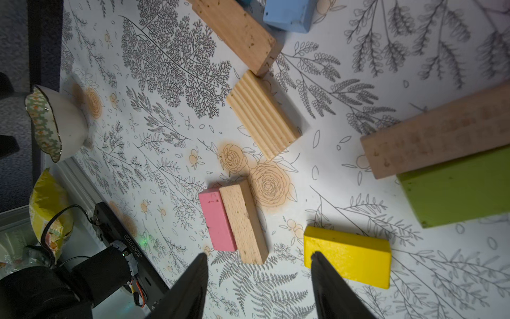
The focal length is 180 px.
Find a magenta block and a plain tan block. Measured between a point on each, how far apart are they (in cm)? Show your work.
Magenta block: at (211, 203), depth ≈ 18.0 cm
Plain tan block: at (236, 195), depth ≈ 16.4 cm
Difference in the image plane ≈ 2.9 cm
Depth difference = 18.0 - 16.4 = 1.6 cm
Straight-line distance = √(difference in the image plane² + depth difference²) = √(2.9² + 1.6²) = 3.3 cm
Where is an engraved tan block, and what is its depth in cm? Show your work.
Position in the image: (254, 104)
Edge pixels: (237, 83), (285, 148)
Size in the image = √((285 - 237)² + (148 - 83)²) = 81 px
Actual size ≈ 6.0 cm
Distance = focal length · actual size / size in the image = 180 · 6.0 / 81 = 13.3 cm
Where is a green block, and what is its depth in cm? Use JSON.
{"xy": [455, 191], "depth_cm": 9.7}
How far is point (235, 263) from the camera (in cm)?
20.4
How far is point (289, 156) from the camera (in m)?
0.149
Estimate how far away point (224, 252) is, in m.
0.208
